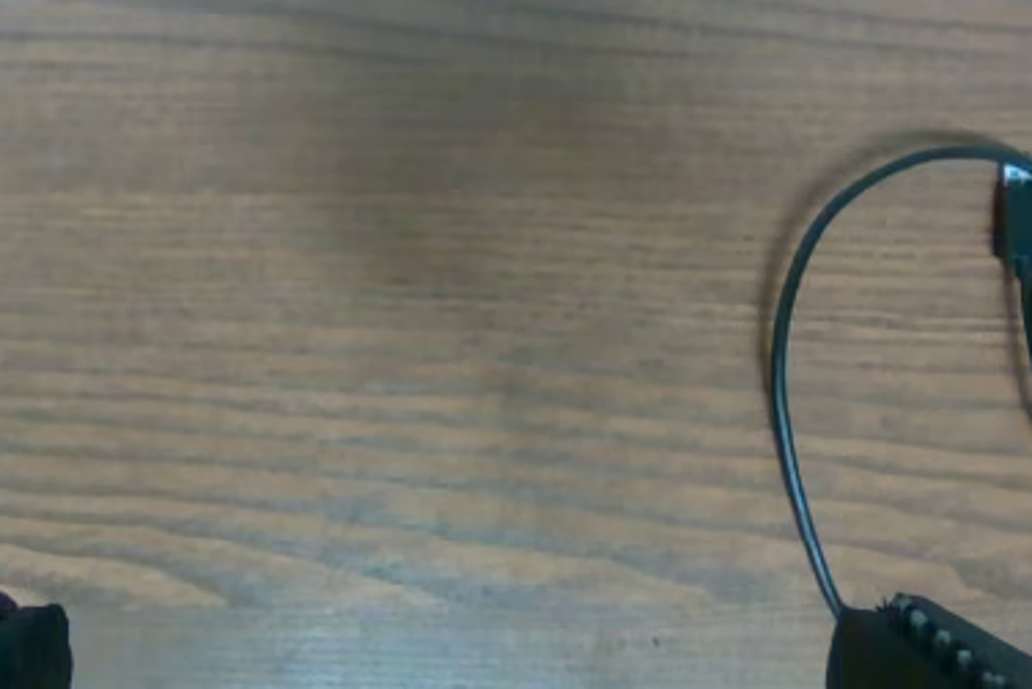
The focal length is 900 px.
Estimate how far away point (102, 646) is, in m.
0.29
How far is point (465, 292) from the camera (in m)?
0.31
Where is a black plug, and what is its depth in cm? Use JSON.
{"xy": [1025, 199], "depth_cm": 31.1}
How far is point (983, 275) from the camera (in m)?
0.31
